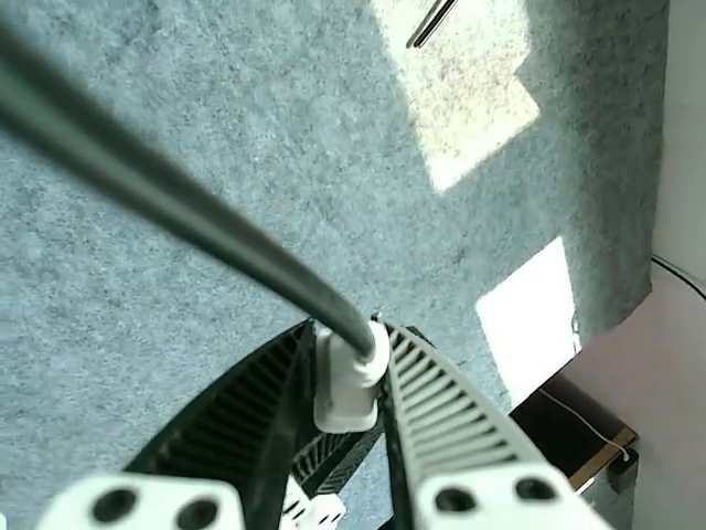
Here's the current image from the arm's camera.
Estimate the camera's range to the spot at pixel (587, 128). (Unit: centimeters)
Depth: 45.3 cm.

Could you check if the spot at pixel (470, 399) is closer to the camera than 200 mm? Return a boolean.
true

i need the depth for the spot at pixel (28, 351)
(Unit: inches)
Around 9.9 in.

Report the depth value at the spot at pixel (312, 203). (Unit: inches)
12.5 in, roughly.

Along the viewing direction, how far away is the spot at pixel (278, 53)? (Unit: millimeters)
The spot at pixel (278, 53) sits about 258 mm away.

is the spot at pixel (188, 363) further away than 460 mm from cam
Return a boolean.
false

